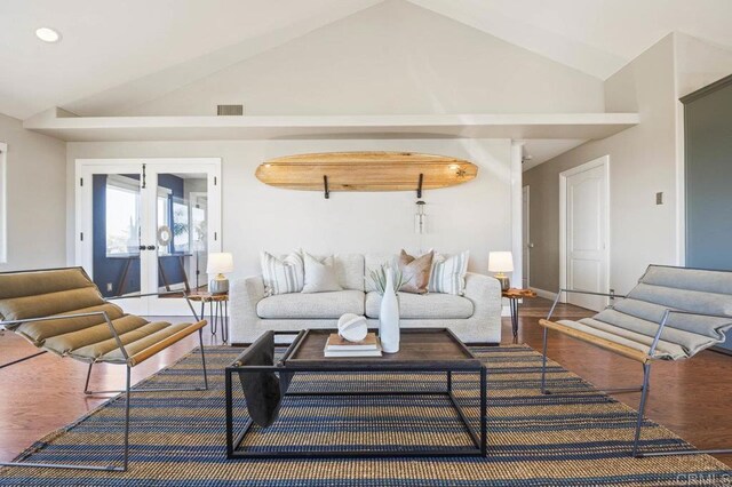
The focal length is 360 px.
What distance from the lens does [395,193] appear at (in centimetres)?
438

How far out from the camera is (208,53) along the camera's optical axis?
3994 millimetres

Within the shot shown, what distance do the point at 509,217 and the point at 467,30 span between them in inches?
91.2

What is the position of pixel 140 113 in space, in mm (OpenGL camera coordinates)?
(-2708, 1556, -4375)

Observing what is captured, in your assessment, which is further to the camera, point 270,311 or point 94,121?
point 94,121

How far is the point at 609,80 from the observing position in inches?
171

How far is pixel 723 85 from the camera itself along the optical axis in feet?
9.93

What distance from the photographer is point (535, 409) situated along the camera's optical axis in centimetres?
195

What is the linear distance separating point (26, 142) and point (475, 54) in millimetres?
5153

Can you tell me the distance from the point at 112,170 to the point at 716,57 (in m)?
6.48

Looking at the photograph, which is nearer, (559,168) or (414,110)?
(414,110)

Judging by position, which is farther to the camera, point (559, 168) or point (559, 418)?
point (559, 168)

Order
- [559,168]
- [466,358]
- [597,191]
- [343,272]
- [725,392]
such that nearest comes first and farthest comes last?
1. [466,358]
2. [725,392]
3. [343,272]
4. [597,191]
5. [559,168]

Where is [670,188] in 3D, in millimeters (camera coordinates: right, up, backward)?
(2959, 538, -3543)

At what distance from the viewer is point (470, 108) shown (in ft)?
14.4

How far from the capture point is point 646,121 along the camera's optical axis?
384cm

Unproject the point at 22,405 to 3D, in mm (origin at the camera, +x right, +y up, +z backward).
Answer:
(-1942, -915, -2062)

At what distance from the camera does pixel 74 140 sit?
4348mm

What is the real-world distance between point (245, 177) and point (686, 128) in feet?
15.0

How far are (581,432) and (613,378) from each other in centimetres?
95

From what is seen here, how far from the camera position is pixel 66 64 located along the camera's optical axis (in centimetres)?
345

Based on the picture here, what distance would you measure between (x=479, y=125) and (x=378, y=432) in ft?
10.9

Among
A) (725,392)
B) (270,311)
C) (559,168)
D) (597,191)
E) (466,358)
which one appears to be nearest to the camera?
(466,358)
